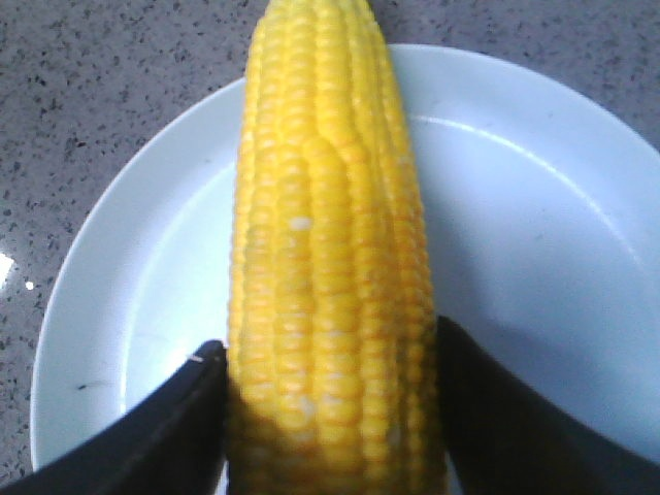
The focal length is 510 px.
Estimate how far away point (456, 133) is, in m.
0.15
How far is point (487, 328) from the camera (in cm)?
14.3
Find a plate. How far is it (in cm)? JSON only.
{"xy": [539, 186], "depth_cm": 14.7}
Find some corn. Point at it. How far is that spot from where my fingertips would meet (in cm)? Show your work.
Where the fingertips would meet: at (339, 374), depth: about 11.7 cm
Corn: at (333, 417), depth: about 9.4 cm
Ahead = object depth - fingertip depth = 9.4 - 11.7 = -2.3 cm
Right of the fingertips: about -0.2 cm
Down from the fingertips: about 0.2 cm
Total distance = sqrt(ahead^2 + right^2 + down^2) = sqrt((-2.3)^2 + (-0.2)^2 + 0.2^2) = 2.3 cm
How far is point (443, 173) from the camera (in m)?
0.15
